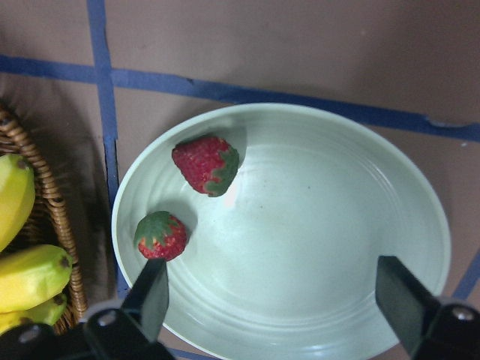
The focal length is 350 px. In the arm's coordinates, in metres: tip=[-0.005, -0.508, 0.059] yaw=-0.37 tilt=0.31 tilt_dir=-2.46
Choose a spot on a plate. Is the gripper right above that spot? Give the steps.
Plate: at (272, 277)
Where the gripper would land: (281, 201)
Error right in the image ~ -0.004 m
Error up in the image ~ -0.061 m
Image right, in the arm's axes = (cos(yaw), sin(yaw)) = (cos(-0.37), sin(-0.37)) = (0.932, -0.362)
Image up, in the arm's axes = (-sin(yaw), cos(yaw)) = (0.362, 0.932)
Move = error right * image right + error up * image up = -0.004 * (0.932, -0.362) + (-0.061) * (0.362, 0.932) = (-0.026, -0.055) m
Goal = tip + move = (-0.005, -0.508) + (-0.026, -0.055) = (-0.031, -0.563) m
Distance to move = sqrt((-0.026)**2 + (-0.055)**2) = 0.061 m
Lined up (within 0.02 m)? 0.061 >= 0.02, so no
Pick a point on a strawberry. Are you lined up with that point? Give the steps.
Strawberry: at (207, 160)
Where the gripper would land: (281, 201)
Error right in the image ~ -0.036 m
Error up in the image ~ 0.035 m
Image right, in the arm's axes = (cos(yaw), sin(yaw)) = (cos(-0.37), sin(-0.37)) = (0.932, -0.362)
Image up, in the arm's axes = (-sin(yaw), cos(yaw)) = (0.362, 0.932)
Move = error right * image right + error up * image up = -0.036 * (0.932, -0.362) + 0.035 * (0.362, 0.932) = (-0.021, 0.046) m
Goal = tip + move = (-0.005, -0.508) + (-0.021, 0.046) = (-0.026, -0.462) m
Distance to move = sqrt((-0.021)**2 + 0.046**2) = 0.051 m
Lined up (within 0.02 m)? 0.051 >= 0.02, so no
